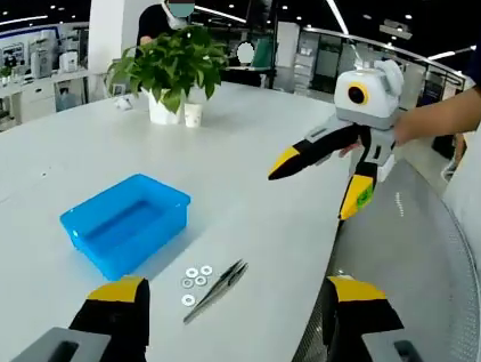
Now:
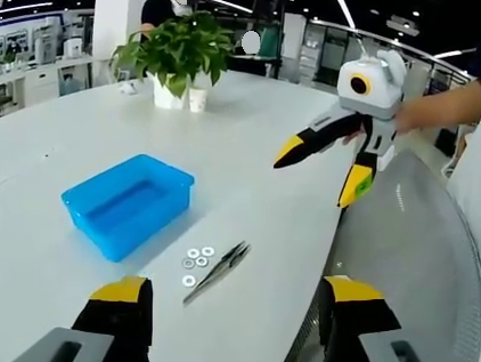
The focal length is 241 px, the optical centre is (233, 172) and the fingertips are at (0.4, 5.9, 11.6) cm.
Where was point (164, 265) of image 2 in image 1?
[163, 285]
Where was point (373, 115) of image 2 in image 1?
[371, 126]
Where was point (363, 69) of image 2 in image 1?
[360, 78]
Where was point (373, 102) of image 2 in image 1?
[371, 112]
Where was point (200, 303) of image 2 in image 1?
[200, 321]
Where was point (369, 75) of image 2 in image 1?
[367, 85]
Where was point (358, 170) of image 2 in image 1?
[358, 180]
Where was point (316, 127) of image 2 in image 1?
[312, 138]
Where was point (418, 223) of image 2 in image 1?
[417, 233]
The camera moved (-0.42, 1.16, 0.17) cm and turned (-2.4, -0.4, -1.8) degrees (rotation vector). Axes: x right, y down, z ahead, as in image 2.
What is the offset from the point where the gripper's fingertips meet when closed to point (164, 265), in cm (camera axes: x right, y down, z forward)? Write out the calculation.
Match in image 1: (163, 285)
Lens distortion: too large to triangulate
Depth ≈ 27.1 cm
Right of the camera ≈ -8.4 cm
Down from the camera ≈ 11.3 cm
From the fingertips = (right, down, depth) - fingertips = (-8.4, 11.3, 27.1) - (0.4, 5.9, 11.6) = (-8.8, 5.4, 15.5) cm
Between the fingers? no
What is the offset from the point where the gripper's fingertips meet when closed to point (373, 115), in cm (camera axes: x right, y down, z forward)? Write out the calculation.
Match in image 1: (371, 126)
Lens distortion: too large to triangulate
Depth ≈ 25.4 cm
Right of the camera ≈ 17.2 cm
Down from the camera ≈ -7.0 cm
From the fingertips = (right, down, depth) - fingertips = (17.2, -7.0, 25.4) - (0.4, 5.9, 11.6) = (16.8, -12.9, 13.8) cm
Between the fingers? no
